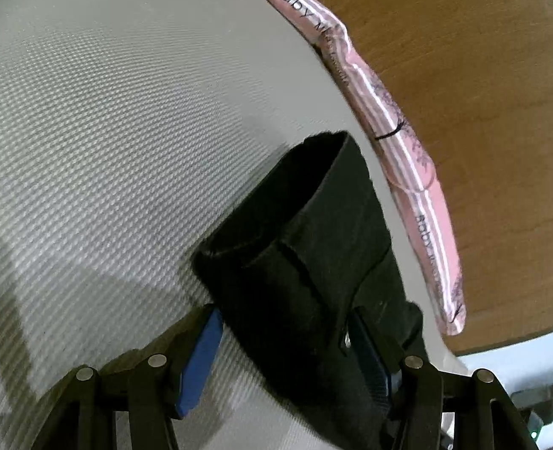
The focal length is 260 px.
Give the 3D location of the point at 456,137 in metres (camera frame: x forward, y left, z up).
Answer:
(0.552, -0.477, 0.242)

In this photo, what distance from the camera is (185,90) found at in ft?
0.49

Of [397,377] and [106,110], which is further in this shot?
[106,110]

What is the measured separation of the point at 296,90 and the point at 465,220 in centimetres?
66.2

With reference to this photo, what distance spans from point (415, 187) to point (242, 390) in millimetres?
517

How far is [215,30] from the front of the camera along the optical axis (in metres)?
0.20

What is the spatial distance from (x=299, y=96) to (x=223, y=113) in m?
0.16

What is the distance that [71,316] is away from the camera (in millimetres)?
68

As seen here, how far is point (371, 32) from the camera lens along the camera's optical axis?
1.684 ft

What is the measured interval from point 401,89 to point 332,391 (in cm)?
69.7

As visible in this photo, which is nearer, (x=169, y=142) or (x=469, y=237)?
(x=169, y=142)

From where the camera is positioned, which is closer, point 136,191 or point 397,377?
point 397,377

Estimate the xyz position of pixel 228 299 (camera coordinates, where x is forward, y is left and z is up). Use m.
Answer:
(0.116, 0.022, -0.034)

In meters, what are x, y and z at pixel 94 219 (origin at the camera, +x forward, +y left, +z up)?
(0.087, 0.073, 0.003)

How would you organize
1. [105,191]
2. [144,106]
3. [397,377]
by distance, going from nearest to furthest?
[397,377]
[105,191]
[144,106]

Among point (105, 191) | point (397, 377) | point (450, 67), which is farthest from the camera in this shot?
point (450, 67)

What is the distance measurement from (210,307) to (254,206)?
0.07 metres

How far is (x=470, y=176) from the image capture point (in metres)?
0.58

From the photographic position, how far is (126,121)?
11.0 centimetres

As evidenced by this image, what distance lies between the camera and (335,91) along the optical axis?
43.2cm

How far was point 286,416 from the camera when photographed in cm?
13.0

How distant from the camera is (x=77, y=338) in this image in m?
0.07

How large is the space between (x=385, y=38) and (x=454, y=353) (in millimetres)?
1246
